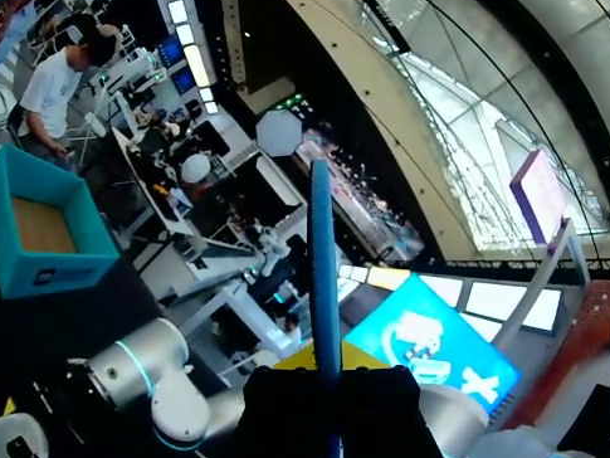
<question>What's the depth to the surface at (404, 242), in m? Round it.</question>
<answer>Approx. 6.61 meters</answer>
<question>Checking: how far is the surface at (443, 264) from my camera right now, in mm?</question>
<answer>Approx. 5977 millimeters</answer>
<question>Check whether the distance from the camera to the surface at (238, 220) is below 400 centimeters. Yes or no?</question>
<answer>No</answer>
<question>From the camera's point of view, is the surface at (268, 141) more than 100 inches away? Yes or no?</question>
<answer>Yes</answer>
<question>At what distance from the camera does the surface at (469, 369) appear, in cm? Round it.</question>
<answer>Approx. 118 centimeters</answer>
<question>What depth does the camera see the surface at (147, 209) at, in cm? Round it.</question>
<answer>Approx. 237 centimeters</answer>
